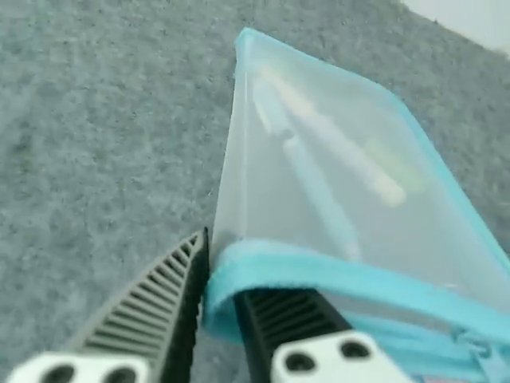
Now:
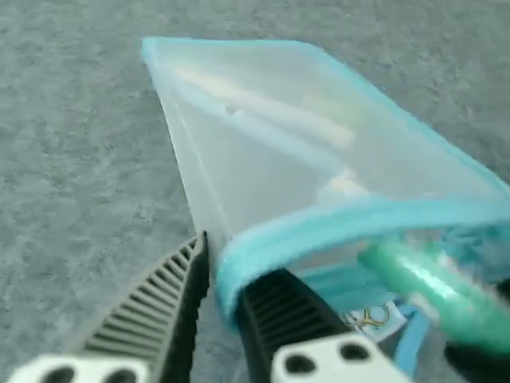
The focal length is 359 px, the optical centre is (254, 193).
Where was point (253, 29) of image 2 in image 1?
[314, 50]
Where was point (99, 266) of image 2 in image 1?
[121, 251]
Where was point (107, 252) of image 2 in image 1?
[132, 239]
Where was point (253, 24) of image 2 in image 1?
[316, 44]
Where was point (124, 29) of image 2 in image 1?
[192, 15]
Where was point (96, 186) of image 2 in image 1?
[134, 169]
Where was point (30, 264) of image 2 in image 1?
[56, 233]
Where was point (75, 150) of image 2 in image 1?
[121, 127]
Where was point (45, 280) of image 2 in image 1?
[67, 252]
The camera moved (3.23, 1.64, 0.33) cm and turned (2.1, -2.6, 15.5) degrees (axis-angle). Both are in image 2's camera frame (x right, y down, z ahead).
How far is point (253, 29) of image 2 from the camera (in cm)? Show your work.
Same point in image 1: (314, 50)
Lens distortion: small
Corrected for the turn = (314, 50) rotated by (-2.1, 2.6, -15.5) degrees = (291, 51)
Parallax in x = 291 - 253 = 38 px
Pixels from centre = 291 - 254 = 37 px
Depth = (focal length * move right - pixels from centre * move ahead) / parallax = (359 * 3.23 - 37 * 0.33) / 38 = (1159.57 - 12.21) / 38 = 1147.36 / 38 = 30.2 cm
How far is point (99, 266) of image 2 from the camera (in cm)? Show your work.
Same point in image 1: (121, 251)
Lens distortion: small
Corrected for the turn = (121, 251) rotated by (-2.1, 2.6, -15.5) degrees = (160, 295)
Parallax in x = 160 - 99 = 61 px
Pixels from centre = 160 - 254 = -94 px
Depth = (focal length * move right - pixels from centre * move ahead) / parallax = (359 * 3.23 - (-94) * 0.33) / 61 = (1159.57 - (-31.02)) / 61 = 1190.59 / 61 = 19.5 cm
